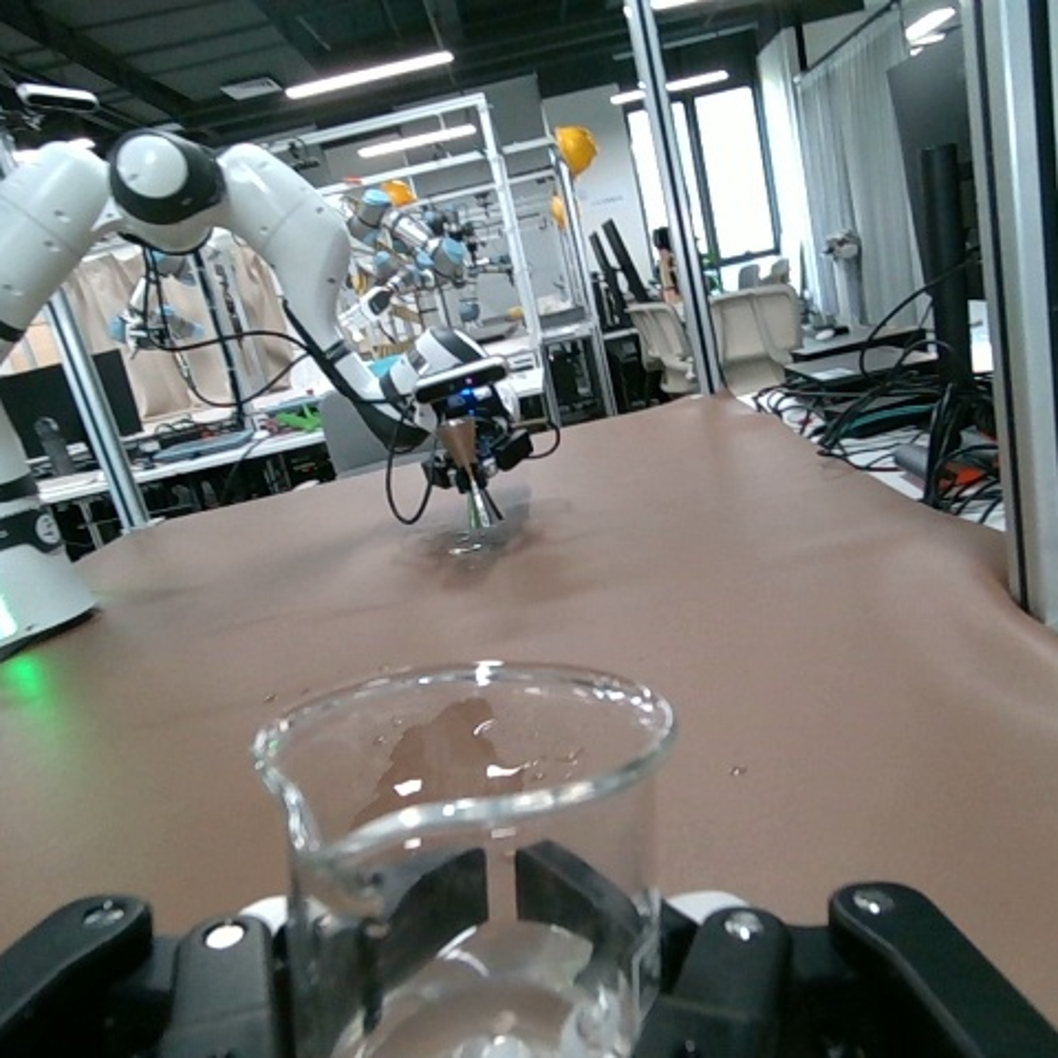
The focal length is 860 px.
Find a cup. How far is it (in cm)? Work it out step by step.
Location: (444, 964)
Edges: (292, 859), (649, 859)
Apparent span = 649 − 292 = 357 px
Actual span ≈ 4.2 cm
Depth = focal length × actual span ÷ apparent span = 860 × 4.2 ÷ 357 = 10.1 cm
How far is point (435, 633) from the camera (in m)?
0.753
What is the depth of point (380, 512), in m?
1.304
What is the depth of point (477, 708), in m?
0.146
